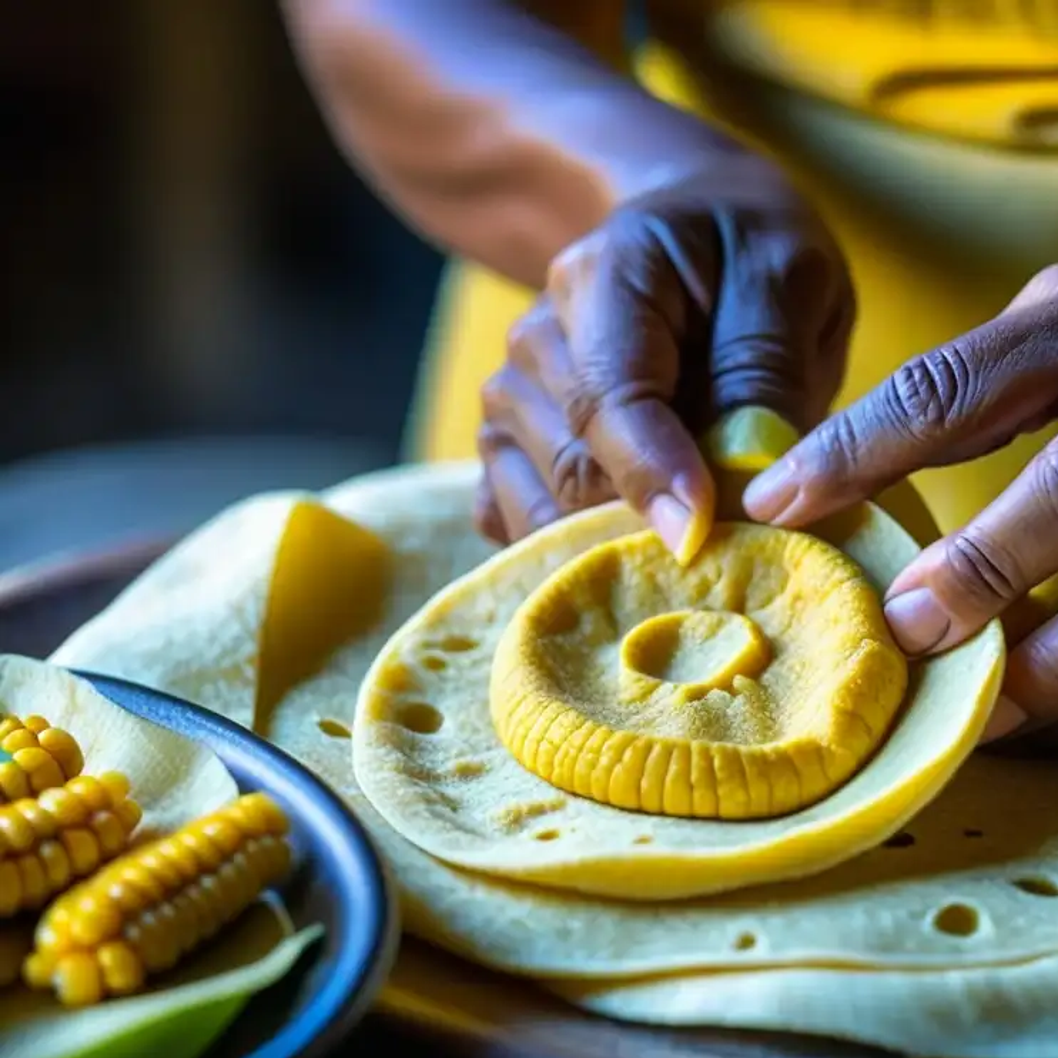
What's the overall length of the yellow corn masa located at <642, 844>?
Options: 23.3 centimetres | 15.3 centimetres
15.3 centimetres
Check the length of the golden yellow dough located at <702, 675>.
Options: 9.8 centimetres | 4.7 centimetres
9.8 centimetres
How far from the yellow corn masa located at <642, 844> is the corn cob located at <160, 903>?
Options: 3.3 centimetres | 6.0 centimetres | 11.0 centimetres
11.0 centimetres
